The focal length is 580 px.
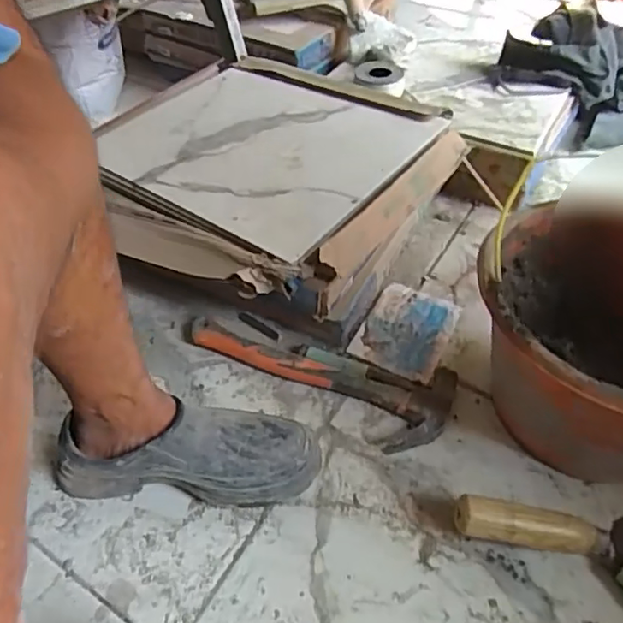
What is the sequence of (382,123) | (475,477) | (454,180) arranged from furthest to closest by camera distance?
(454,180)
(382,123)
(475,477)

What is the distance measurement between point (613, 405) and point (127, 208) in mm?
595

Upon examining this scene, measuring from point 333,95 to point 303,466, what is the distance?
0.61 m

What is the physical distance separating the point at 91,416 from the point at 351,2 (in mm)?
937

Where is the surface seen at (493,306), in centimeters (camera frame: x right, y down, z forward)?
(16.9, -0.7, 55.7)

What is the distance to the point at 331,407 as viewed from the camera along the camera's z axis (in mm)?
708

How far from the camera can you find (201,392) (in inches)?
28.26

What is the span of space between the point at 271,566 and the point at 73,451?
221mm

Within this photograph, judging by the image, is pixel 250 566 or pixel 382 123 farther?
pixel 382 123

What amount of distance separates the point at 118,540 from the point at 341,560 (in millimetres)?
220

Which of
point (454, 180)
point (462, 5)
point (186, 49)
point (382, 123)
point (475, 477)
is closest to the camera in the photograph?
point (475, 477)

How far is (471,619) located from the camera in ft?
1.83

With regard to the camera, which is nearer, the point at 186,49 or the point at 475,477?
the point at 475,477

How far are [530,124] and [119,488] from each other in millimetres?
806

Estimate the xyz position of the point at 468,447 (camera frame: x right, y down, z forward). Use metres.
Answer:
(0.172, 0.146, 0.673)

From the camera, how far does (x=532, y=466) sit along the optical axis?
655mm

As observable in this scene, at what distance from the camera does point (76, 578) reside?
1.867ft

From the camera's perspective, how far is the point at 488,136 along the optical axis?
0.92m

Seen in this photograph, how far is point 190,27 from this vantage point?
1.17 meters

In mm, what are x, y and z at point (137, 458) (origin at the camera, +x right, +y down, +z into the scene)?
(-168, 138, 570)

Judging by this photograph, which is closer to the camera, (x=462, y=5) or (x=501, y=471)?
(x=501, y=471)

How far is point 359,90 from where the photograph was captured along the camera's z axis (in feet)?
3.06

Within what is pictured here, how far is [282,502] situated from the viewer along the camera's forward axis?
24.45 inches
